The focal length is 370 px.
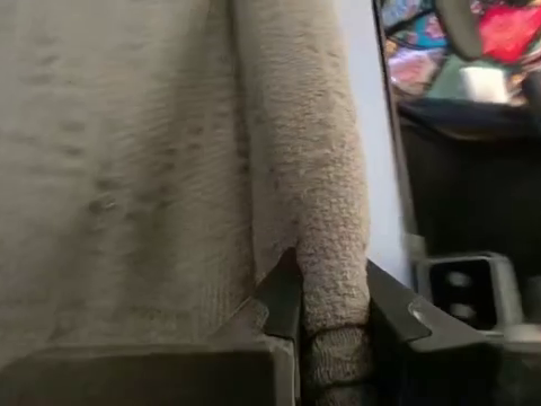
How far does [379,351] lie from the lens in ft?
0.236

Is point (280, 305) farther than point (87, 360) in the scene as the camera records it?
Yes

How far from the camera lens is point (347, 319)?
0.076 meters

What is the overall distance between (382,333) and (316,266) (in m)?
0.021

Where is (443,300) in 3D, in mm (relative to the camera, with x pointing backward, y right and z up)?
(-205, 100, -57)

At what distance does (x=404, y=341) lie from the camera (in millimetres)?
59

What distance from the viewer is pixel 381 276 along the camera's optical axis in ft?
0.279

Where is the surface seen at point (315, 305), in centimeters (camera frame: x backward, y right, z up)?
(-7.8, 1.0, -2.2)

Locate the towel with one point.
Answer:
(85, 169)

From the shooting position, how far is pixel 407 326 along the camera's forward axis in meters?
0.062

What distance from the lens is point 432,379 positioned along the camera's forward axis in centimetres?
5.0

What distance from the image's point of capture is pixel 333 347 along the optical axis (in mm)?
74

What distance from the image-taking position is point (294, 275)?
8.6 centimetres

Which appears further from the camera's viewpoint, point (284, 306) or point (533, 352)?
point (284, 306)
